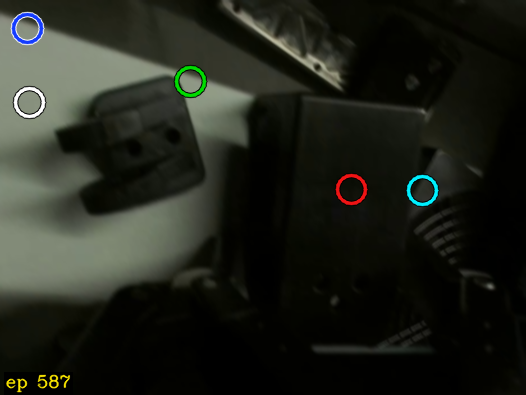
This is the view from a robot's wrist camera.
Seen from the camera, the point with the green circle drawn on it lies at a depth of 149 millimetres.
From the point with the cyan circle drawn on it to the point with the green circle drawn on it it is 115 millimetres.
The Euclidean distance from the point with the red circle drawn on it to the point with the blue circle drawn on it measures 111 millimetres.
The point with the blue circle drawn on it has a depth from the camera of 125 millimetres.
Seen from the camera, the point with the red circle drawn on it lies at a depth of 130 millimetres.
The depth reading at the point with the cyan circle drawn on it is 195 millimetres.
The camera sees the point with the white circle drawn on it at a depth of 131 millimetres.
